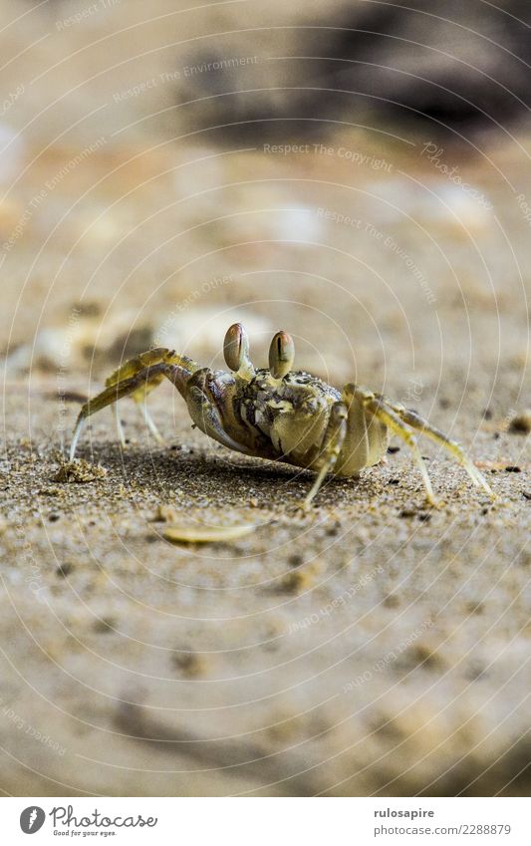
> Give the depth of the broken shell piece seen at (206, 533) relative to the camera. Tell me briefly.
About 25.7 centimetres.
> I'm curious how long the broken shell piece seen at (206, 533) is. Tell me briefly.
2.0 centimetres, roughly.
